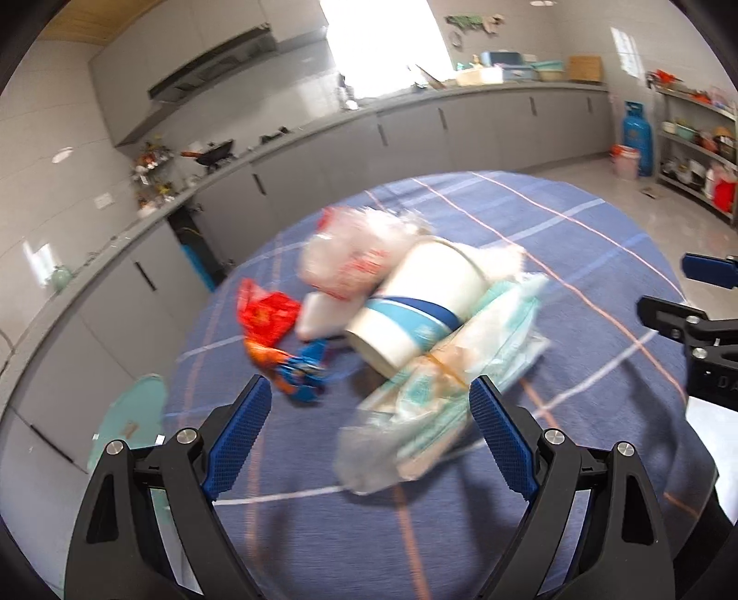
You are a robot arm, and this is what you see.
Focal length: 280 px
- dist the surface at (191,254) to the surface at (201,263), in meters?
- 0.17m.
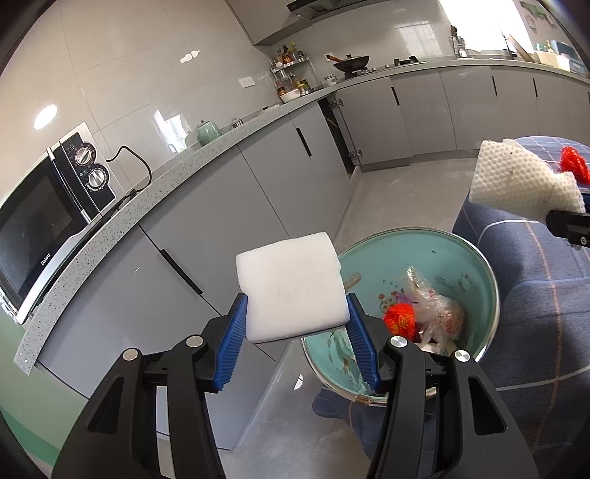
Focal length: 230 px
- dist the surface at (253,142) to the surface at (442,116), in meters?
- 1.44m.
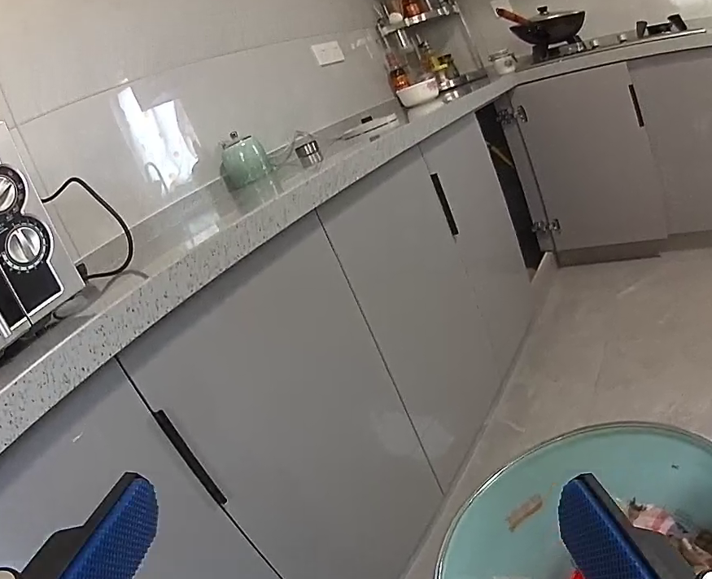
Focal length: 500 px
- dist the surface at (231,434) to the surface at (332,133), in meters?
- 1.35m.
